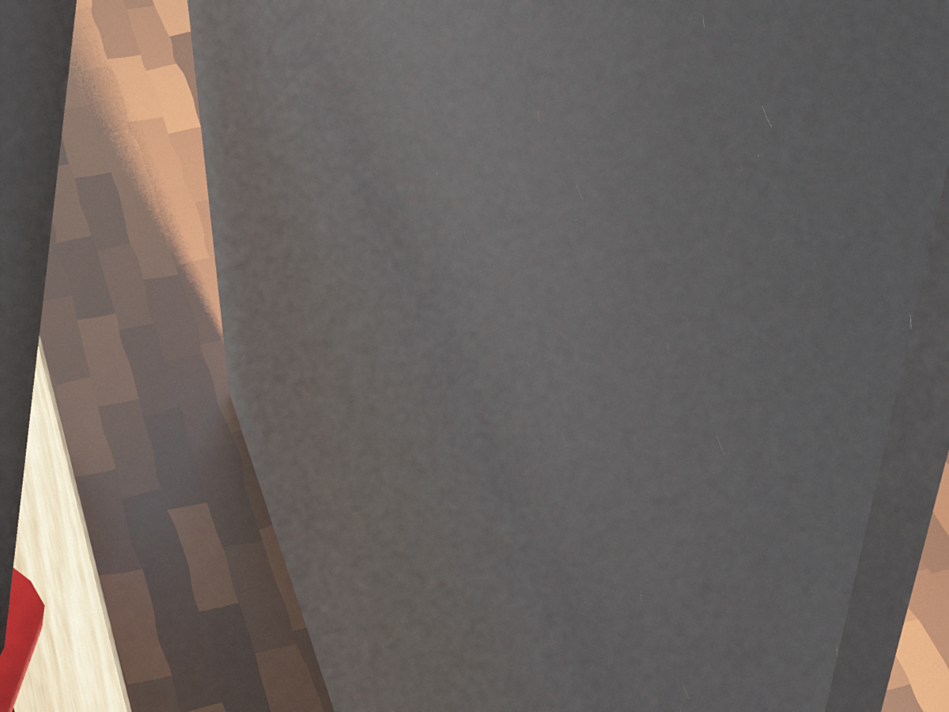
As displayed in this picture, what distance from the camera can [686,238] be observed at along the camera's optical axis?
0.631 meters

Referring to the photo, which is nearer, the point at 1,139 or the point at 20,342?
the point at 1,139

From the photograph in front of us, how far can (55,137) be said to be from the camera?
0.485m

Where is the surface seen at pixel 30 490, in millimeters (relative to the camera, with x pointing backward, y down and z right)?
(-943, 63, -208)

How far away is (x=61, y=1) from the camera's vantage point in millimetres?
450

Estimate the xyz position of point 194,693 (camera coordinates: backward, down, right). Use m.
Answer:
(-1.745, 0.292, -0.242)

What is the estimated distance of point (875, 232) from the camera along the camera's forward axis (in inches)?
19.64

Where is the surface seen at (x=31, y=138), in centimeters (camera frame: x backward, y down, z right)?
(-47.3, -5.1, -10.4)

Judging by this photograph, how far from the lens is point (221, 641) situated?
1.786m

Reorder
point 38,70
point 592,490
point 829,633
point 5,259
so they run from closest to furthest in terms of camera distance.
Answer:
point 38,70 → point 5,259 → point 829,633 → point 592,490

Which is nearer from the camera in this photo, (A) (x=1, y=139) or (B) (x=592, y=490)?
(A) (x=1, y=139)

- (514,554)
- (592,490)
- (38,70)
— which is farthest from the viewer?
(514,554)

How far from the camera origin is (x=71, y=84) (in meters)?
2.363

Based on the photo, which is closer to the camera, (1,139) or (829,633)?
(1,139)

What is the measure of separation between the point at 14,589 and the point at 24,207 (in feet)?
0.678

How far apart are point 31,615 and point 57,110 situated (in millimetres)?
239

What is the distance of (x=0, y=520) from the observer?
1.899 feet

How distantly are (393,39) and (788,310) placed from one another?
0.447 meters

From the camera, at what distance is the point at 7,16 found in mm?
441

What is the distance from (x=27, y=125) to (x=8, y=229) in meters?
0.032

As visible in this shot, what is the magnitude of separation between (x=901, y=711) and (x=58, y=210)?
1.052m

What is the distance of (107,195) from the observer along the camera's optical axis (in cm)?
221.9
